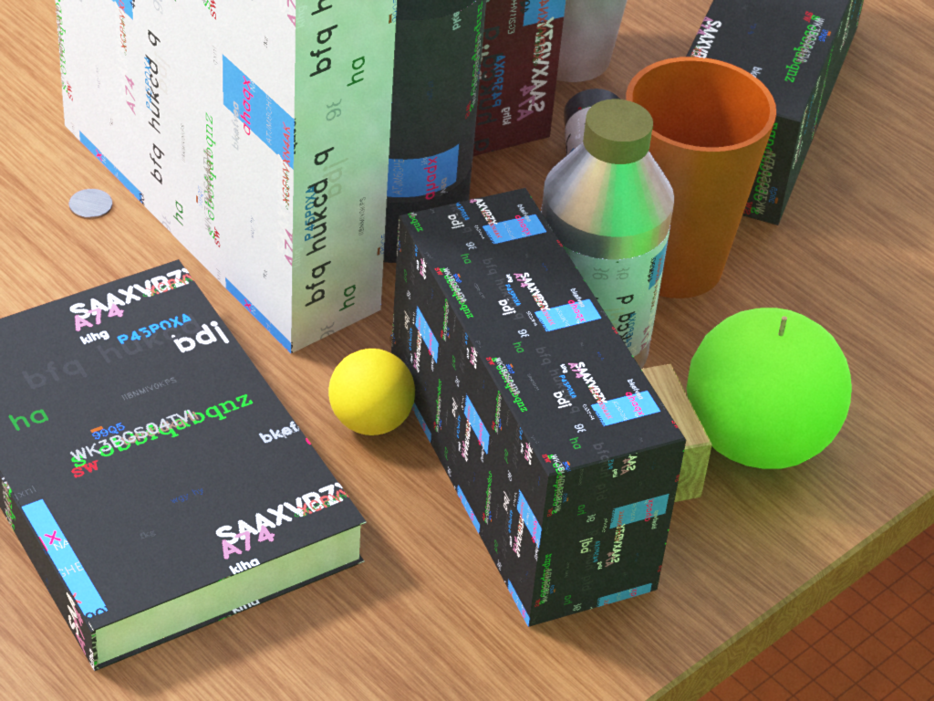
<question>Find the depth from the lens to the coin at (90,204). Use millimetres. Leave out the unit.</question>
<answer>1147</answer>
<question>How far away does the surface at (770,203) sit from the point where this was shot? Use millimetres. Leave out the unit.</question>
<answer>1163</answer>
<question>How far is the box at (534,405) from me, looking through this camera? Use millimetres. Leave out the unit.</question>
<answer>931</answer>
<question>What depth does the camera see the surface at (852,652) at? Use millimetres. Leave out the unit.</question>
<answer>1925</answer>
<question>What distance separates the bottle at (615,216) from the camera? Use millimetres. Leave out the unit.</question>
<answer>1009</answer>
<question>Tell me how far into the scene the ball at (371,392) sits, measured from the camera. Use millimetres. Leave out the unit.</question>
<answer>1020</answer>
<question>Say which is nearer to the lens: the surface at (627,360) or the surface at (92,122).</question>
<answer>surface at (627,360)</answer>
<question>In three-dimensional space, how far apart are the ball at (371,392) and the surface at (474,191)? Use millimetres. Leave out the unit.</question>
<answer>192</answer>
